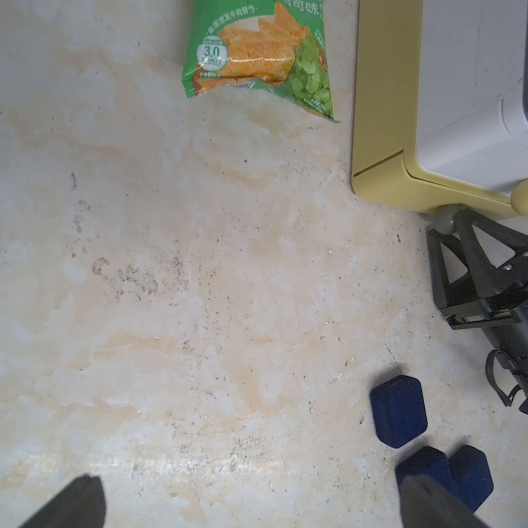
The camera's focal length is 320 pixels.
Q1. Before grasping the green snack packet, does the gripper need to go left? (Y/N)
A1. N

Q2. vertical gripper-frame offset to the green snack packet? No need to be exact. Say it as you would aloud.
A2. up: one hundred forty millimetres

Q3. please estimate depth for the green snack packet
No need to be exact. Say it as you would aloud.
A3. two hundred nineteen millimetres

